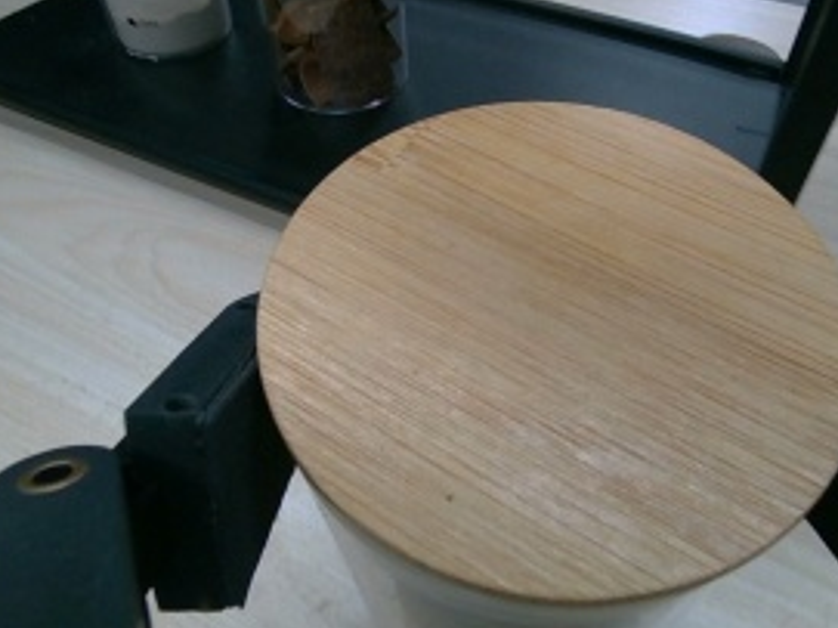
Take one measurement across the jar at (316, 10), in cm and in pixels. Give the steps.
True span ≈ 5.9 cm
Opposite edges: (262, 13), (401, 6)
Apparent span = √((401 - 262)² + (13 - 6)²) = 139 px
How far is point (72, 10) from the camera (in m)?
0.368
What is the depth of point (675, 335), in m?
0.064
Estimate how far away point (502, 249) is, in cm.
7.0
